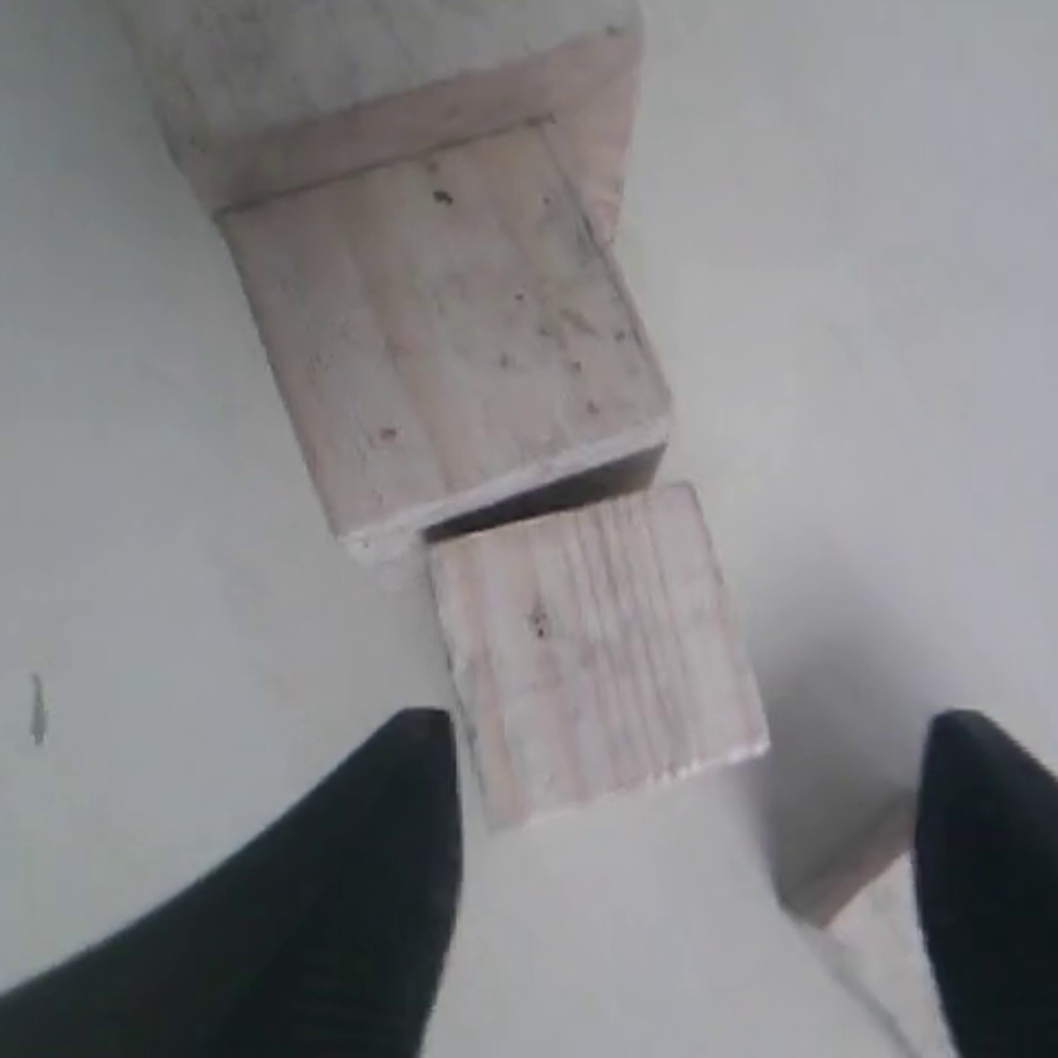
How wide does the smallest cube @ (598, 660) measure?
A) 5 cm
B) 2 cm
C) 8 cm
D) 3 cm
A
